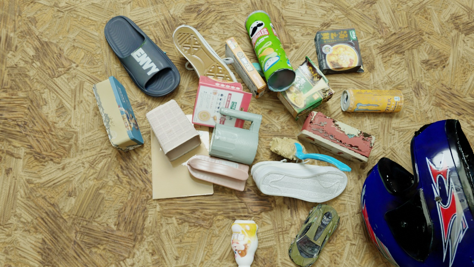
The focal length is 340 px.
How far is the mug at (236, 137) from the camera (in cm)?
81.0
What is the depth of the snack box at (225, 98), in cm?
82.5
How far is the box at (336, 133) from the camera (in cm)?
83.4
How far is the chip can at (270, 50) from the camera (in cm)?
84.7
